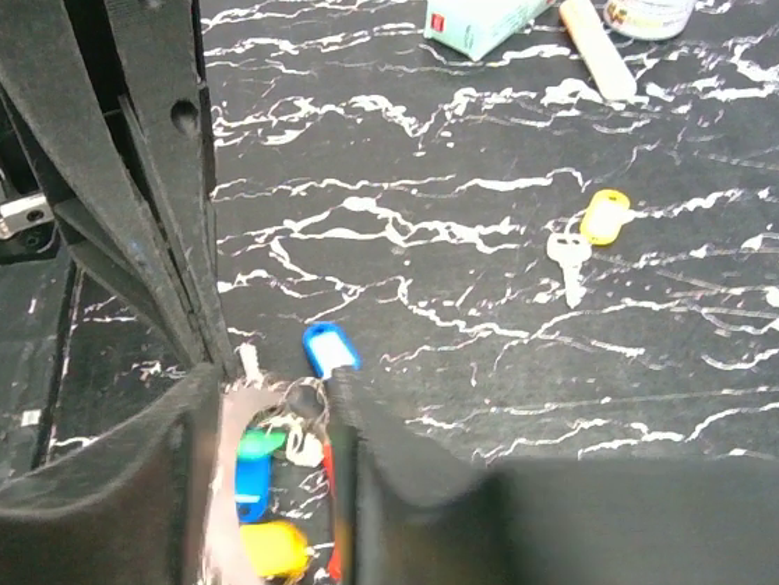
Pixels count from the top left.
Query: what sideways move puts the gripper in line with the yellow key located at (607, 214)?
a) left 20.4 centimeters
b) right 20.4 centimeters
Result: b
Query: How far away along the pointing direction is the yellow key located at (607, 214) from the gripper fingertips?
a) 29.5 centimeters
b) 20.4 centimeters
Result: b
